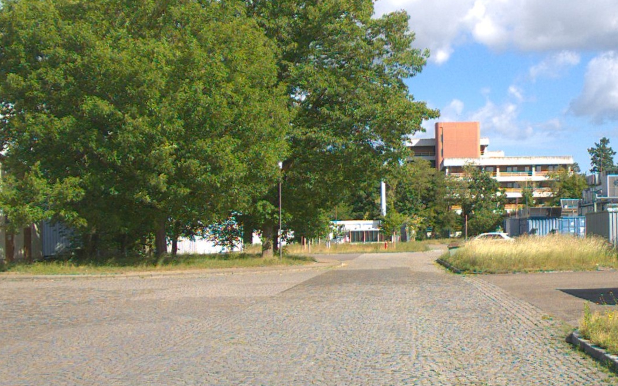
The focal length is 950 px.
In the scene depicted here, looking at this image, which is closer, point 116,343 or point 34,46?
point 116,343

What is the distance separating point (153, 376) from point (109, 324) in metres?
7.19

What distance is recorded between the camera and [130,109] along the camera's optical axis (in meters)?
45.0

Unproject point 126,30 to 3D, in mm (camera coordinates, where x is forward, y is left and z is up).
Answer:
(41223, 7575, 6488)

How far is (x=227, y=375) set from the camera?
10.9m

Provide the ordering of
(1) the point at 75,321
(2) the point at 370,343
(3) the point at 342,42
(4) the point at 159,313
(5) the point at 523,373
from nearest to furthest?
(5) the point at 523,373 < (2) the point at 370,343 < (1) the point at 75,321 < (4) the point at 159,313 < (3) the point at 342,42

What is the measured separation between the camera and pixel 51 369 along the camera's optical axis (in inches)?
481

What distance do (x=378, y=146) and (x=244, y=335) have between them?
39.0m

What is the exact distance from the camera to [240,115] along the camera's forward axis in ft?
135

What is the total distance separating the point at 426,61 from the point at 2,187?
23.9 meters

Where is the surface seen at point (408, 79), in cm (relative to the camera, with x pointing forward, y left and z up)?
(5427, -568, 622)

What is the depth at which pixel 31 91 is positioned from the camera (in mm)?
39070

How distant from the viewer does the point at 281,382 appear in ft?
33.2

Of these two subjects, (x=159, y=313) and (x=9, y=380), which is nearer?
(x=9, y=380)

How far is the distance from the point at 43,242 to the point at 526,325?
38595 mm

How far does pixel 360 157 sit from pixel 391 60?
6.07 m

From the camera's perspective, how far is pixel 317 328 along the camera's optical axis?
51.7ft

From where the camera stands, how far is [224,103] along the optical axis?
130ft

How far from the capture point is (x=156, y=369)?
11.8 meters

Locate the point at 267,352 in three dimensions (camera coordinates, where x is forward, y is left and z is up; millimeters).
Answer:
(12891, 558, -2051)

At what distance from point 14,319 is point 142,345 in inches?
250

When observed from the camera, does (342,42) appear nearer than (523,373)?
No

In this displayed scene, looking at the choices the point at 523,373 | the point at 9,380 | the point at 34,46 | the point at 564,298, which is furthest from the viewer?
the point at 34,46
